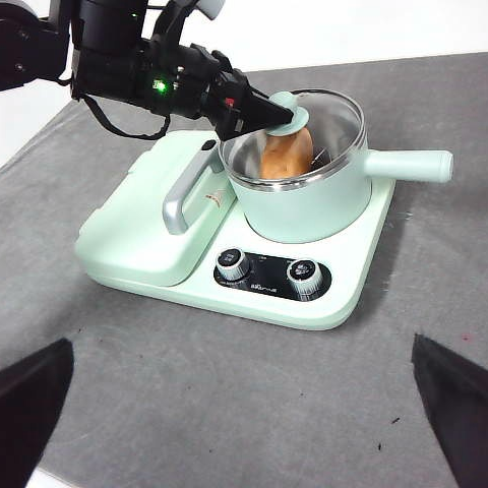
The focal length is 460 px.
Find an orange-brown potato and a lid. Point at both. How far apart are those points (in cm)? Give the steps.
Orange-brown potato: at (287, 157), depth ≈ 48.7 cm
Lid: at (126, 243), depth ≈ 54.5 cm
Offset across the image ≈ 20.7 cm
Depth offset = 54.5 − 48.7 = 5.8 cm
Total distance = √(offset across the image² + depth offset²) = √(20.7² + 5.8²) = 21.5 cm
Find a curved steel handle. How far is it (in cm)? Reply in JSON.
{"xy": [207, 157], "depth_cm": 55.7}
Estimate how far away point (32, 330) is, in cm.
61.6
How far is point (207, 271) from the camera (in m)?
0.520
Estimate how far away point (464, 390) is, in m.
0.096
